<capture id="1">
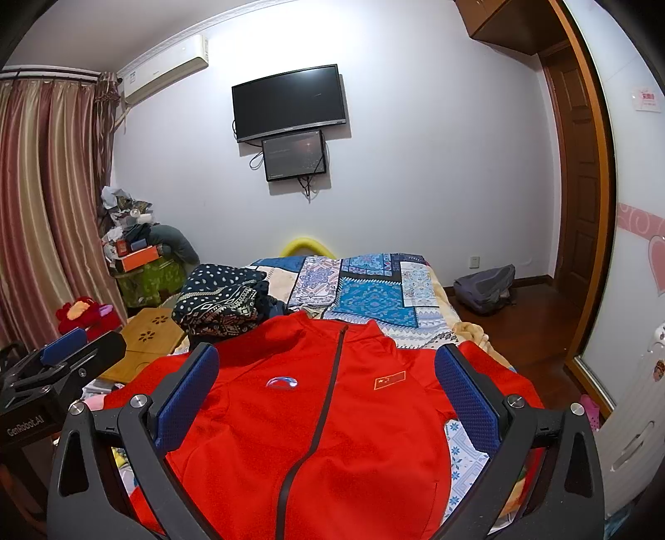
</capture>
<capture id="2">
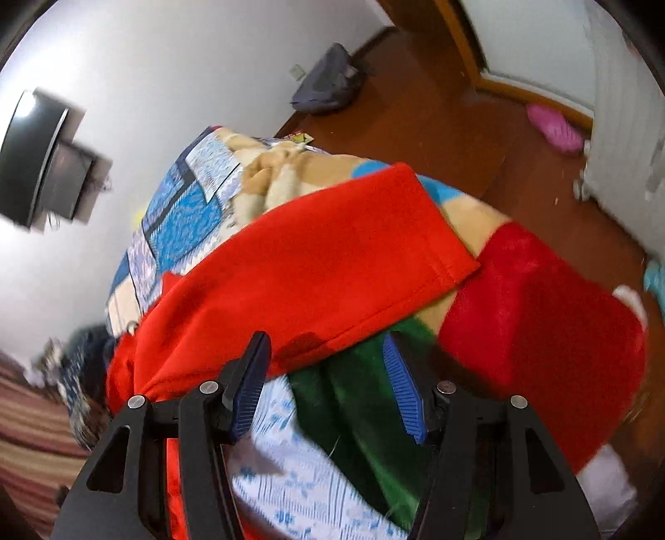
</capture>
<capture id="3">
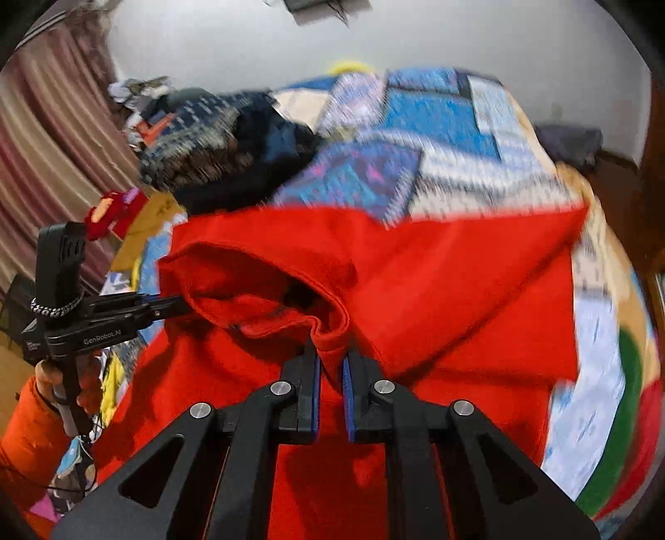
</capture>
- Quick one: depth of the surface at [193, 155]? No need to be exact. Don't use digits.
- Thirty centimetres.
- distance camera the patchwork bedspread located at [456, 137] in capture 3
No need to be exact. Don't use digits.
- Thirty-nine centimetres.
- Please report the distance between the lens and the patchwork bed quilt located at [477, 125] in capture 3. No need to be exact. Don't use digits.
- Forty centimetres.
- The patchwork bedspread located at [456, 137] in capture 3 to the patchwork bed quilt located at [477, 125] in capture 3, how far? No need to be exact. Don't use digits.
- Ten centimetres.
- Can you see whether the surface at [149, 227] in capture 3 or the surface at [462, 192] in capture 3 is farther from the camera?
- The surface at [149, 227] in capture 3.
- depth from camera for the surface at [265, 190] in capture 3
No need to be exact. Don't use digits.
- Thirty-seven centimetres.
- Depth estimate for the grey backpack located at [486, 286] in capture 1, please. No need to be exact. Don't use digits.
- One hundred forty-one centimetres.
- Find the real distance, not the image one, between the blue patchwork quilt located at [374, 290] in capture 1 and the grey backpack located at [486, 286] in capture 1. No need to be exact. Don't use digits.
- One hundred four centimetres.
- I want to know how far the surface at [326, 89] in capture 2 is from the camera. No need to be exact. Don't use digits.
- One hundred three centimetres.
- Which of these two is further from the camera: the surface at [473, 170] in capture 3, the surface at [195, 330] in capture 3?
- The surface at [473, 170] in capture 3.
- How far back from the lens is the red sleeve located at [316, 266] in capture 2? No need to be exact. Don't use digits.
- Fourteen centimetres.
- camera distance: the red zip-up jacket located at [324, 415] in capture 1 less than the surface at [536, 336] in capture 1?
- Yes.
